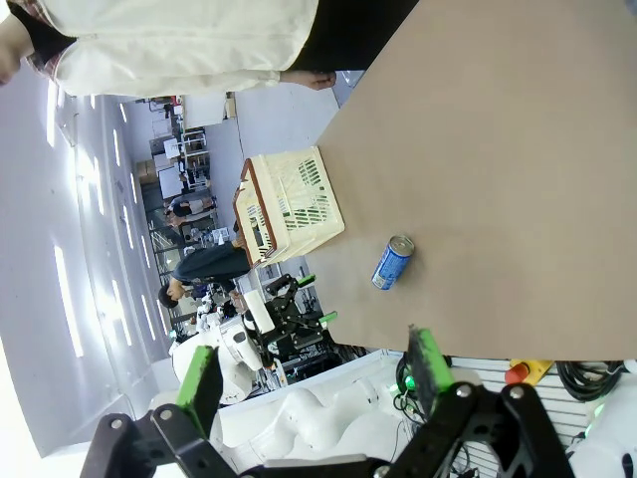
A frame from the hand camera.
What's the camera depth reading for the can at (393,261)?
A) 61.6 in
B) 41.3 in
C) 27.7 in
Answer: C
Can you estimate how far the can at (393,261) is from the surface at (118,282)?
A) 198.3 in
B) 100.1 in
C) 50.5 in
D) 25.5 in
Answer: A
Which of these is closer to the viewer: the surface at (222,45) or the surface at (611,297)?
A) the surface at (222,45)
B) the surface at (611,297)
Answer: B
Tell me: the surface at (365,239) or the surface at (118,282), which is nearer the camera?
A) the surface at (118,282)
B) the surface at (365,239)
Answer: B
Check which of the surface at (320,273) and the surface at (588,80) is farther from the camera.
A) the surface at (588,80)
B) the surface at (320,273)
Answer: B
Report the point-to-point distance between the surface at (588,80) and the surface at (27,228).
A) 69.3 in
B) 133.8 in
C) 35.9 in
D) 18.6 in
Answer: B
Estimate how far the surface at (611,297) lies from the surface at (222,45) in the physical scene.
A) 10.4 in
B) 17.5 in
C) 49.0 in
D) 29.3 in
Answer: D
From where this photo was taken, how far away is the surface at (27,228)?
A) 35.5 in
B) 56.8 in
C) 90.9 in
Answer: C
